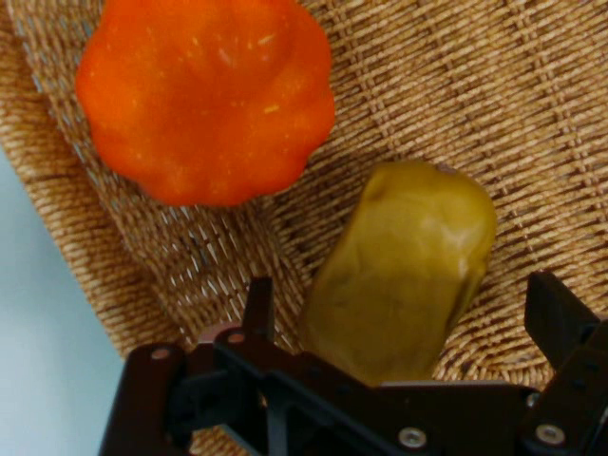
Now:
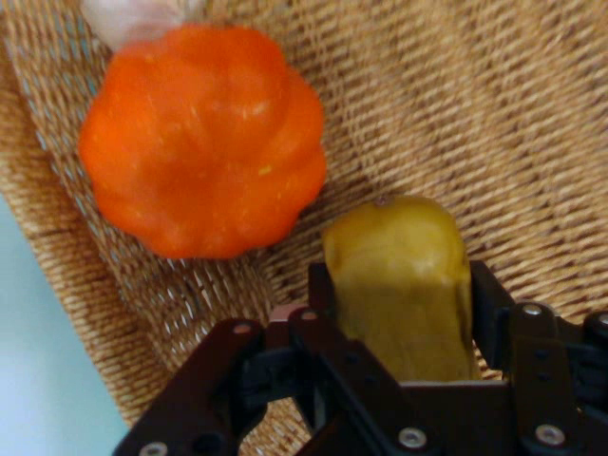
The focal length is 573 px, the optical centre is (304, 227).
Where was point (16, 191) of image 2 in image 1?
[11, 133]
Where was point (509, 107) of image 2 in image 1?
[527, 44]
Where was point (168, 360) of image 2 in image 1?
[174, 312]
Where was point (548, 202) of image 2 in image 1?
[567, 145]
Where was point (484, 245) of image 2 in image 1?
[501, 191]
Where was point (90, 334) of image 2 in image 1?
[92, 283]
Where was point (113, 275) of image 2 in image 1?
[115, 224]
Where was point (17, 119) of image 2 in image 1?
[11, 59]
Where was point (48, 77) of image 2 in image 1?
[44, 19]
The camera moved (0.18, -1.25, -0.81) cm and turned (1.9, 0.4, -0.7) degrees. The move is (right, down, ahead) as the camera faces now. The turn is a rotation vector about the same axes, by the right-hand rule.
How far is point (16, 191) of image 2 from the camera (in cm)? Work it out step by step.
In image 1: (11, 133)
Lens distortion: small
With the camera's turn undone = (11, 133) rotated by (-1.9, -0.4, 0.7) degrees = (8, 149)
Shift in y = 149 − 191 = -42 px
Pixels from centre = 149 − 227 = -78 px
Depth = (focal length × move down − pixels from centre × move ahead) ÷ shift = (573 × (-1.25) − (-78) × (-0.81)) ÷ (-42) = (-716.25 − 63.18) ÷ (-42) = -779.43 ÷ (-42) = 18.6 cm
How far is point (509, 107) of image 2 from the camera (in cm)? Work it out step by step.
In image 1: (527, 44)
Lens distortion: small
With the camera's turn undone = (527, 44) rotated by (-1.9, -0.4, 0.7) degrees = (522, 68)
Shift in y = 68 − 107 = -39 px
Pixels from centre = 68 − 227 = -159 px
Depth = (focal length × move down − pixels from centre × move ahead) ÷ shift = (573 × (-1.25) − (-159) × (-0.81)) ÷ (-39) = (-716.25 − 128.79) ÷ (-39) = -845.04 ÷ (-39) = 21.7 cm
